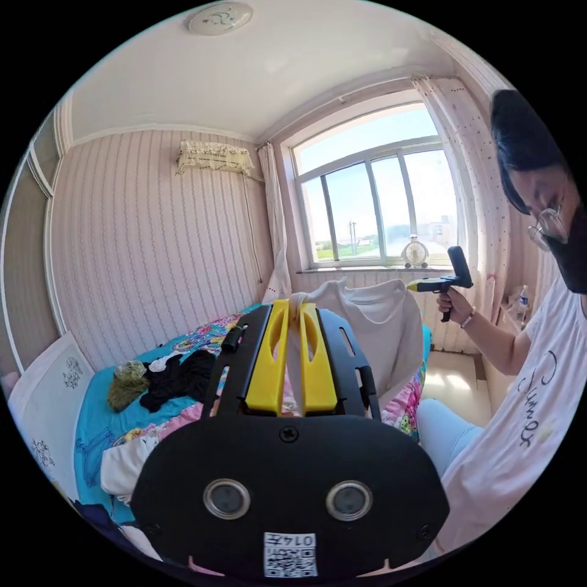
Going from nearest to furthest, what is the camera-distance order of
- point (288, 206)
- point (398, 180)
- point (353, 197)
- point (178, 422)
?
point (178, 422), point (398, 180), point (353, 197), point (288, 206)

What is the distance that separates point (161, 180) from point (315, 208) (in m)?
2.181

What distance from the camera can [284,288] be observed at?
2694 millimetres

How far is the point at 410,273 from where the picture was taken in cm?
164.0

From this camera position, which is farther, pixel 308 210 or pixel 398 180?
pixel 308 210

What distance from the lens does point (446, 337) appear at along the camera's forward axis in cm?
154.4

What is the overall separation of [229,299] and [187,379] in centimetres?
143.4

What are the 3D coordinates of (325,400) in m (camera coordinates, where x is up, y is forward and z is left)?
(-0.040, 0.062, -0.012)

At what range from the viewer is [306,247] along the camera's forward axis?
2646 millimetres

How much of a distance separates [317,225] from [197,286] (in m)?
1.924

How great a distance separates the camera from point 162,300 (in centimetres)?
163.5

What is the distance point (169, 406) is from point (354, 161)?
10.244ft

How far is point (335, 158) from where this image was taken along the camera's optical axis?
1959mm

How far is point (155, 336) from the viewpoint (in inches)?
62.04

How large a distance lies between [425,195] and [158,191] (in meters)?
3.054

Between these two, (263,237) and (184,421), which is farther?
(263,237)

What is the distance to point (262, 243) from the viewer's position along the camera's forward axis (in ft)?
8.588

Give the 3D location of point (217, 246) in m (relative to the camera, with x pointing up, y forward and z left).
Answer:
(0.709, 2.085, 1.025)

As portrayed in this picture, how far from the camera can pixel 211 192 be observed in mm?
1891

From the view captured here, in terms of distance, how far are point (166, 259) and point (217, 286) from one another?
2.483 feet

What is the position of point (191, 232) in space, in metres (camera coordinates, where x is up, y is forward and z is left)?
(0.830, 1.800, 1.266)

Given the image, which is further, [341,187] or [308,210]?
[308,210]

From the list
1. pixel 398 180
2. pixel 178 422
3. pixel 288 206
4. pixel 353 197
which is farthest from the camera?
pixel 288 206
